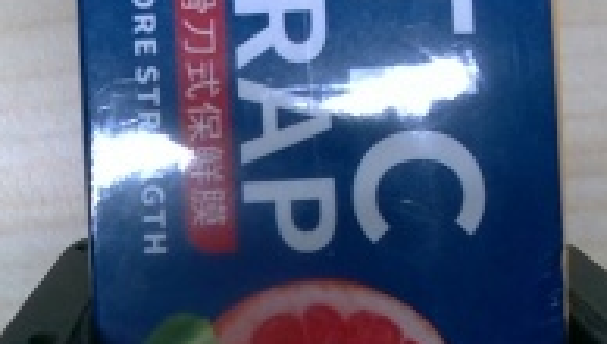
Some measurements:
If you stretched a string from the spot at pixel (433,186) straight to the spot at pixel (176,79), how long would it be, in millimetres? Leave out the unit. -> 32
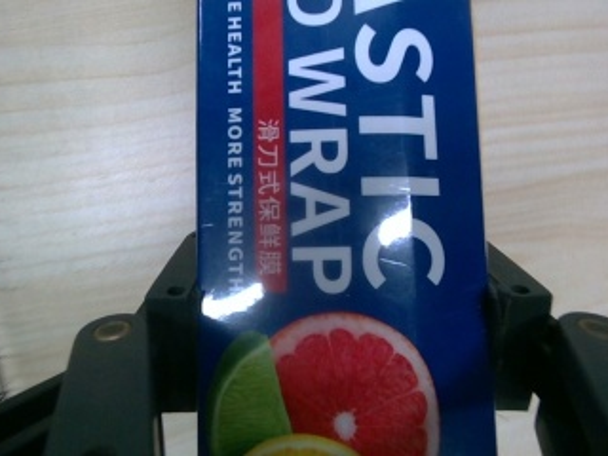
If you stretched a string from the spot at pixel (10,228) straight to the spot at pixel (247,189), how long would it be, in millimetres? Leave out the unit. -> 123
